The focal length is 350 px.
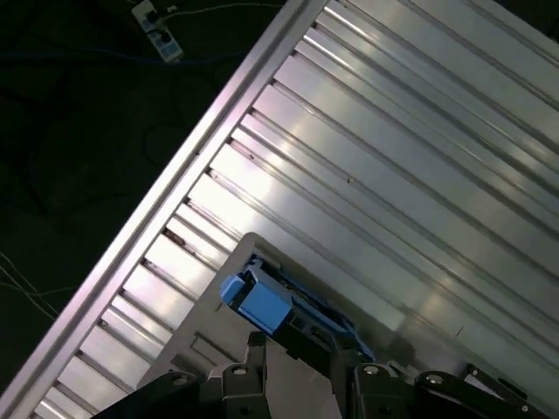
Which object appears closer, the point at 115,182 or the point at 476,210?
the point at 476,210

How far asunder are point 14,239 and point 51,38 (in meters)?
0.728

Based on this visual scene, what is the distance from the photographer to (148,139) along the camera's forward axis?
1.212m

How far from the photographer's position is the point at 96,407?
36.4cm

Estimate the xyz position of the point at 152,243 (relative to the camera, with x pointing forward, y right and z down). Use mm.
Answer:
(373, -136, 32)

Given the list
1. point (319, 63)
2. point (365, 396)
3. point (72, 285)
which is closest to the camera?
point (365, 396)

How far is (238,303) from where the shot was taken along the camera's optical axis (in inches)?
8.31

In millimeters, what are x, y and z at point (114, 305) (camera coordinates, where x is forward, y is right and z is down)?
(369, -175, 97)

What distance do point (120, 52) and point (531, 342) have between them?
137.8 centimetres

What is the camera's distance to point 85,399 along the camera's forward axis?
365 millimetres

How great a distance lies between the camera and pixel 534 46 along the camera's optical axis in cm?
37.7

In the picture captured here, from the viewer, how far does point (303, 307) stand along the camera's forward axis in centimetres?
24.7

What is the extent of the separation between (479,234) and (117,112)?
1216 millimetres

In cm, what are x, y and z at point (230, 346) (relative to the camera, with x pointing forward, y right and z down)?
(35.7, -4.9, 13.6)

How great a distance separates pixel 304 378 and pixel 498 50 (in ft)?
1.352

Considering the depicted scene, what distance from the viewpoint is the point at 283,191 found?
14.71 inches

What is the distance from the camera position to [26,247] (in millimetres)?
1213

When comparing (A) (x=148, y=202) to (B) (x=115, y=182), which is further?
(B) (x=115, y=182)

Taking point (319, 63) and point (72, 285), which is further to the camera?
point (72, 285)

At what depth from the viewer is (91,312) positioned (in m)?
0.368

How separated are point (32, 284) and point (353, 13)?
1.346 m

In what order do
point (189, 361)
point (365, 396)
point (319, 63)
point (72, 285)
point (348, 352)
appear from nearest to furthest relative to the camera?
point (365, 396), point (348, 352), point (189, 361), point (319, 63), point (72, 285)

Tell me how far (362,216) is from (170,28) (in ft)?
3.887
